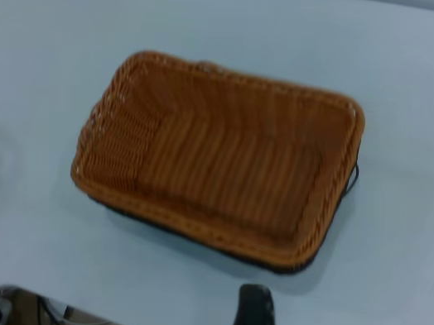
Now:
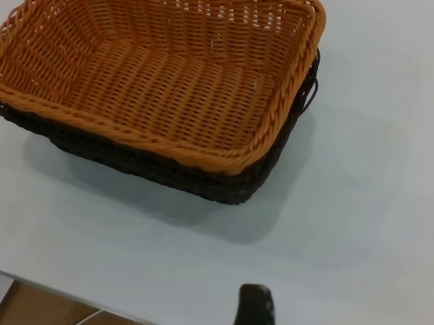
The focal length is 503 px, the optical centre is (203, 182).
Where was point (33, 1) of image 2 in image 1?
[108, 96]
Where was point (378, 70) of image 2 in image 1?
[418, 130]
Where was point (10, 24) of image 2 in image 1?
[92, 120]
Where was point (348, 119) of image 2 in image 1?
[388, 182]
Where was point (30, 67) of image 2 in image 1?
[110, 152]
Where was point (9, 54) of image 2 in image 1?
[94, 148]
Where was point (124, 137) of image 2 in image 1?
[195, 234]
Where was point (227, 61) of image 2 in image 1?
[277, 137]
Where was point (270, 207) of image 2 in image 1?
[316, 269]
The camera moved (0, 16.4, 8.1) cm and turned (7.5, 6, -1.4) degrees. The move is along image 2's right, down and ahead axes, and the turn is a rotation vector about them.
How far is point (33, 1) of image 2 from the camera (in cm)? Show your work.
In image 1: (108, 96)
Lens distortion: small
Corrected for the turn = (108, 96) rotated by (-7.5, -6, 1.4) degrees = (55, 158)
Shift in y = 158 - 1 = 157 px
Pixels from centre = 158 - 182 = -24 px
Depth = (focal length × move down - pixels from centre × move ahead) / shift = (503 × 16.4 - (-24) × 8.1) / 157 = (8249.2 - (-194.4)) / 157 = 8443.6 / 157 = 53.8 cm
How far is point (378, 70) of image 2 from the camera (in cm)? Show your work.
In image 1: (418, 130)
Lens distortion: small
Corrected for the turn = (418, 130) rotated by (-7.5, -6, 1.4) degrees = (358, 201)
Shift in y = 201 - 70 = 131 px
Pixels from centre = 201 - 182 = 19 px
Depth = (focal length × move down - pixels from centre × move ahead) / shift = (503 × 16.4 - 19 × 8.1) / 131 = (8249.2 - 153.9) / 131 = 8095.3 / 131 = 61.8 cm
